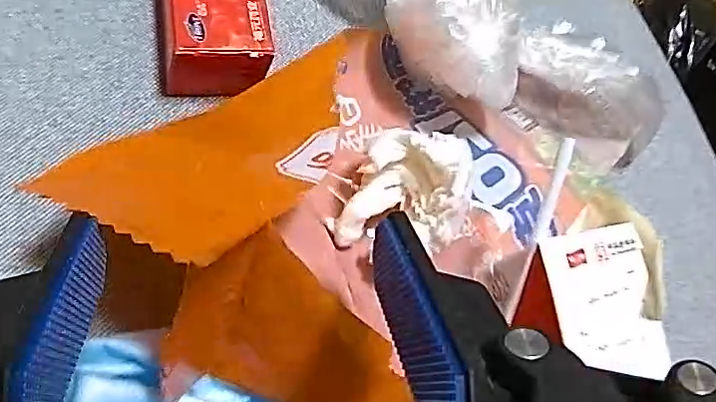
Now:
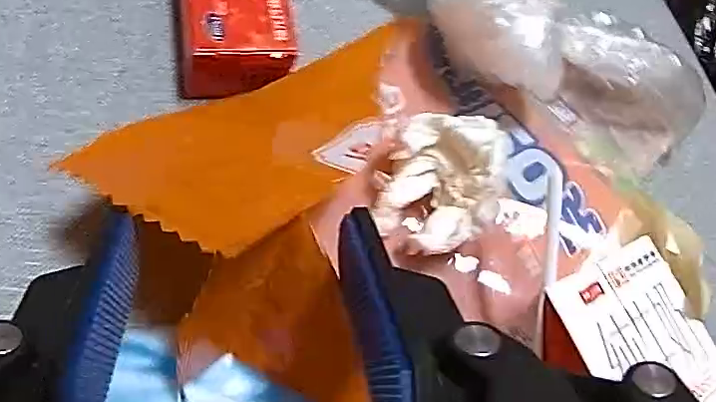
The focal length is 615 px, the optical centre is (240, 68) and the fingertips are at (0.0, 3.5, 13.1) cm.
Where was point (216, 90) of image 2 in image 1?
[196, 88]
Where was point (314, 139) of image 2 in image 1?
[278, 149]
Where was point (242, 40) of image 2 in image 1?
[222, 40]
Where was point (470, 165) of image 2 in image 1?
[435, 183]
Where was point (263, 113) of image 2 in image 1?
[229, 122]
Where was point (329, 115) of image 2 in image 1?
[292, 125]
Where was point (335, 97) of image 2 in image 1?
[297, 107]
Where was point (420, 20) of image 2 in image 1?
[378, 30]
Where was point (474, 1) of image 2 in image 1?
[428, 13]
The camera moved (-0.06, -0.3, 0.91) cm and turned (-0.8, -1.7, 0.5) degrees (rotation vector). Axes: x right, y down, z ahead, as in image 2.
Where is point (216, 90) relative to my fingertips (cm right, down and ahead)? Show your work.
Same point in image 1: (196, 88)
Lens distortion: small
Without the rotation = (196, 88) rotated by (0.8, 1.7, -0.5) degrees = (214, 80)
Disparity in y = 80 − 90 = -10 px
Pixels from centre = 80 − 68 = 12 px
Depth = (focal length × move down − pixels from centre × move ahead) / disparity = (615 × (-0.3) − 12 × 0.91) / (-10) = (-184.5 − 10.92) / (-10) = -195.42 / (-10) = 19.5 cm
Right of the camera = (x − centre x) × depth / focal length = (216 − 240) × 19.5 / 615 = -0.8 cm
Down from the camera = (y − centre y) × depth / focal length = (90 − 68) × 19.5 / 615 = 0.7 cm
From the fingertips = (right, down, depth) − fingertips = (-0.8, 0.7, 19.5) − (0.0, 3.5, 13.1) = (-0.8, -2.8, 6.4) cm
Between the fingers? no
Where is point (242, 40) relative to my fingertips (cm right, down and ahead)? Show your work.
Same point in image 1: (222, 40)
Lens distortion: small
Without the rotation = (222, 40) rotated by (0.8, 1.7, -0.5) degrees = (240, 31)
Disparity in y = 31 − 40 = -9 px, too small to triangulate
Depth ≈ 18.7 cm
Right of the camera = (x − centre x) × depth / focal length = (242 − 240) × 18.7 / 615 = 0.1 cm
Down from the camera = (y − centre y) × depth / focal length = (40 − 68) × 18.7 / 615 = -0.9 cm
From the fingertips = (right, down, depth) − fingertips = (0.1, -0.9, 18.7) − (0.0, 3.5, 13.1) = (0.1, -4.4, 5.6) cm
Between the fingers? no
